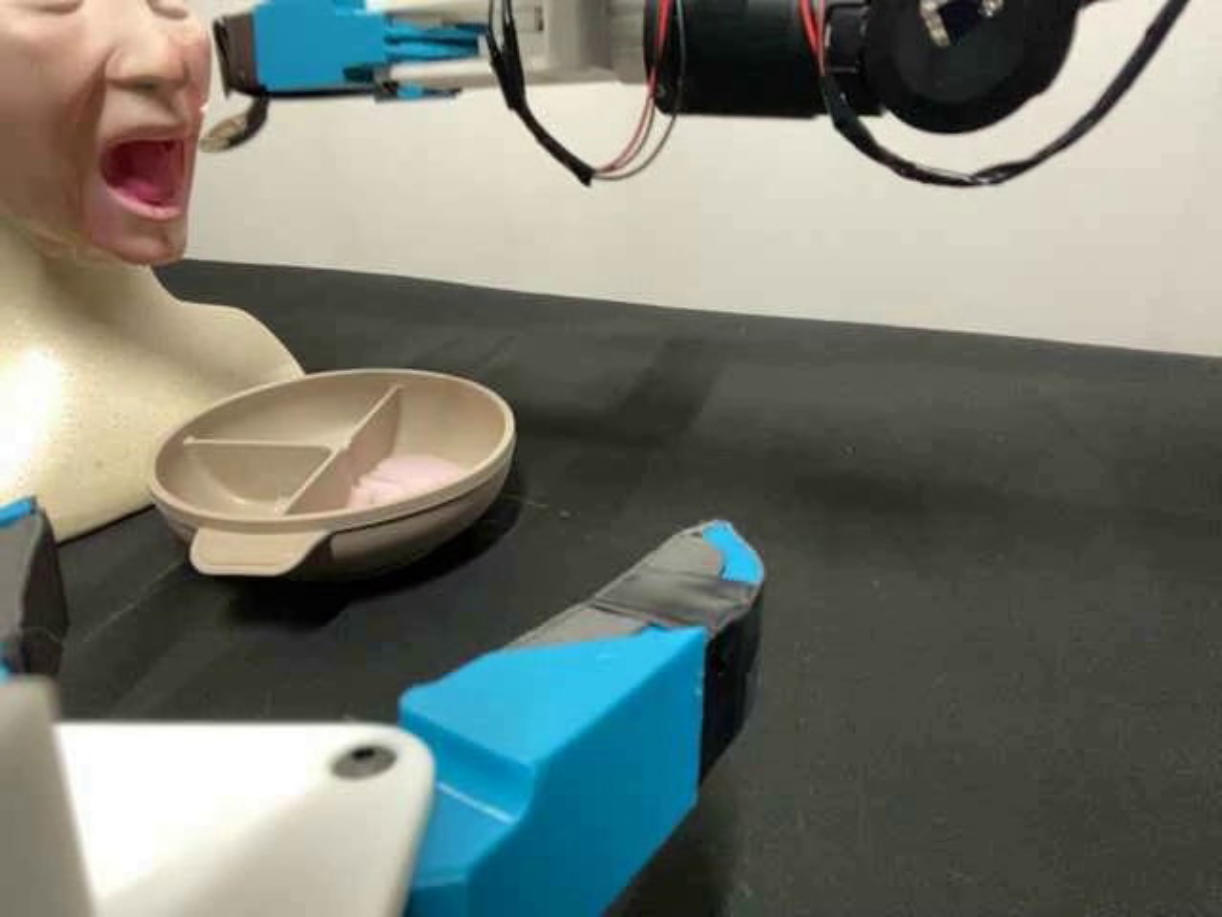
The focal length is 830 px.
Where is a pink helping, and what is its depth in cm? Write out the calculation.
Pixel: (405, 478)
Edges: (351, 491), (450, 462)
Span in pixels = √((450 − 351)² + (491 − 462)²) = 103 px
Real span ≈ 5.2 cm
Distance = focal length × real span ÷ span in pixels = 830 × 5.2 ÷ 103 = 41.9 cm
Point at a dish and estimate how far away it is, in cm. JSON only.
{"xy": [337, 459], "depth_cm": 36.9}
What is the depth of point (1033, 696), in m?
0.308
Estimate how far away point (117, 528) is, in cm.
42.4
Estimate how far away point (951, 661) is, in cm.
32.3
